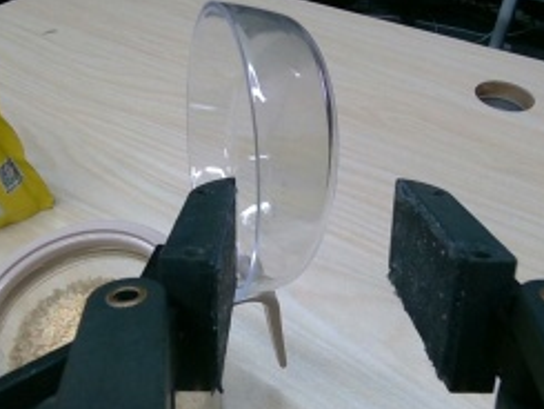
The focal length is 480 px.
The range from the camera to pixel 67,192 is 33.5 centimeters.
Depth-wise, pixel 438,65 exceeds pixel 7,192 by 16.3 centimeters.
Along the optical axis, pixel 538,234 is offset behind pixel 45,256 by 12.8 centimeters.
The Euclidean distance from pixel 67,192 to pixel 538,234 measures 31.5 centimeters.
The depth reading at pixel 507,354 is 7.4 centimeters.
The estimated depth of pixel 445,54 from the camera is 47.3 centimeters.
